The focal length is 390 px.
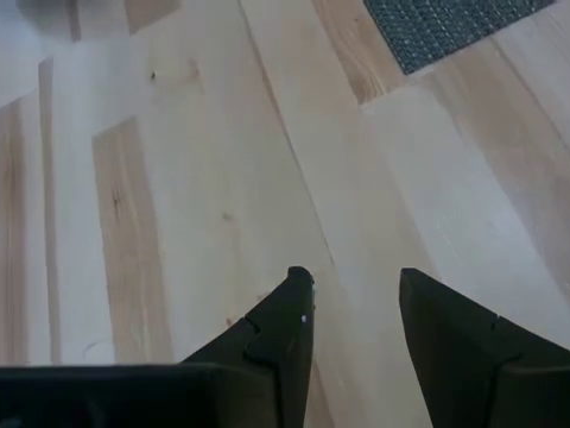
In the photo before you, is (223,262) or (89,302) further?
(89,302)

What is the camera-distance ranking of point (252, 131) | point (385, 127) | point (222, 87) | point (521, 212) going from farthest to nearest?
point (222, 87)
point (252, 131)
point (385, 127)
point (521, 212)

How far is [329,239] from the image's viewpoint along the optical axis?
193 mm

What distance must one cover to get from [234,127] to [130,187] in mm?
78

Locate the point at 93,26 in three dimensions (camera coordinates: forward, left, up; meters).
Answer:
(0.324, 0.153, 0.150)

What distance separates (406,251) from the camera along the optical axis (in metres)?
0.177

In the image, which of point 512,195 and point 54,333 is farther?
point 54,333

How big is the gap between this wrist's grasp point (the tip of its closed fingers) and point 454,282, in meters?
0.080

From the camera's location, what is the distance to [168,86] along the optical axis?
0.271 meters

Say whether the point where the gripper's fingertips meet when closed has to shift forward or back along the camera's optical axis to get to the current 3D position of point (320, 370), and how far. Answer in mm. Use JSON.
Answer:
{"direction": "forward", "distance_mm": 67}

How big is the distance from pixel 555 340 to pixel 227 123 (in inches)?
8.01

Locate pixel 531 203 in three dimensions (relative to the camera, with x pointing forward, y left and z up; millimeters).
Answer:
(163, -111, 5)

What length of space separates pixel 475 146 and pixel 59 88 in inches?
11.95

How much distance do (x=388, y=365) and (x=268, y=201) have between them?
10.3cm

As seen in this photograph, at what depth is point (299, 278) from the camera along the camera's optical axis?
0.099 metres

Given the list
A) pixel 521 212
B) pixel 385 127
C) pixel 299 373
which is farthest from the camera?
pixel 385 127

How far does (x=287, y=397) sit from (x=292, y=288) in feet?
0.090

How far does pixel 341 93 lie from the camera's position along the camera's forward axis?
218 millimetres

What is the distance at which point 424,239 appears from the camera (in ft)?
0.577

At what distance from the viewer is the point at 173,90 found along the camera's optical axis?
26.7 centimetres

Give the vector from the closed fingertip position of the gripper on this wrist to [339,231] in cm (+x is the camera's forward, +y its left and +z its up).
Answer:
(8.5, -0.7, 1.1)

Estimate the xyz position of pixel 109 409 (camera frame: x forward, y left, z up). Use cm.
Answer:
(3.8, 1.6, -1.8)

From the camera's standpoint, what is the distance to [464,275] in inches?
6.47

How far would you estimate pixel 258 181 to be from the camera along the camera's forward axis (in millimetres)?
220

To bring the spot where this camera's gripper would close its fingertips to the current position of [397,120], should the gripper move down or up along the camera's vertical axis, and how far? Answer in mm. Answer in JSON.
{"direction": "up", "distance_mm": 69}

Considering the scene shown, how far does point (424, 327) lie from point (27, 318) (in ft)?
0.833

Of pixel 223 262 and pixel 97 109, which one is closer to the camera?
pixel 223 262
